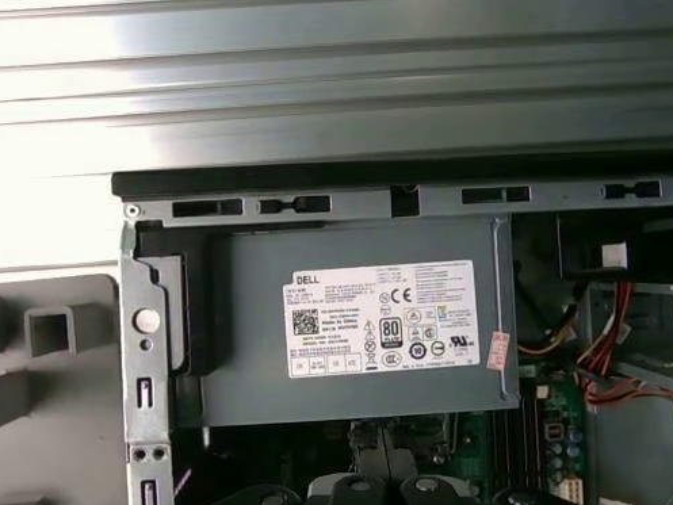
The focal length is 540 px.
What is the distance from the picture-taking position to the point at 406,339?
215mm

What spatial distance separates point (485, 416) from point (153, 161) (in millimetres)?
283

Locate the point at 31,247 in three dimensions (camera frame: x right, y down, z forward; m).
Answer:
(-0.209, -0.004, 0.369)

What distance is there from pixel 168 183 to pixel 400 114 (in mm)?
213

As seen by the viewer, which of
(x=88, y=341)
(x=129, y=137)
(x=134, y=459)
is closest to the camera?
(x=134, y=459)

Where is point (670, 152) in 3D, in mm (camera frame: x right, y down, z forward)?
(133, -40, 210)

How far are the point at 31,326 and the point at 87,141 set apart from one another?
0.131 m

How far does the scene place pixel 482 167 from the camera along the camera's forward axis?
20.7 cm

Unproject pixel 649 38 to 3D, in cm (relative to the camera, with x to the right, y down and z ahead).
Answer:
(22.3, -15.3, 37.7)

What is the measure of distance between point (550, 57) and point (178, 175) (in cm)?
29.3

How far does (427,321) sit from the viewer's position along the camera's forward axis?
215 millimetres

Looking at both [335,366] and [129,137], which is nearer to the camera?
[335,366]

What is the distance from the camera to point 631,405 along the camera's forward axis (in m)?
0.362

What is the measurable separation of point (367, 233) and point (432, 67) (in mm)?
208

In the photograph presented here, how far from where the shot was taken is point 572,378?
35.0cm

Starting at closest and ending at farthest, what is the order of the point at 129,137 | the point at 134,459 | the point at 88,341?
the point at 134,459, the point at 88,341, the point at 129,137

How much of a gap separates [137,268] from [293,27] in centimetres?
24.2

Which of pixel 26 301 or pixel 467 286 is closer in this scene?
pixel 467 286

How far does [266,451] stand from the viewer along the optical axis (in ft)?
1.145

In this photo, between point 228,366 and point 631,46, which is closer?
point 228,366

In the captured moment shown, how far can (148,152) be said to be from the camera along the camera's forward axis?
1.217 feet

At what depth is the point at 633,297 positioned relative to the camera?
360 mm

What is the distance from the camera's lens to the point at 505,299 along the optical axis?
0.708 ft
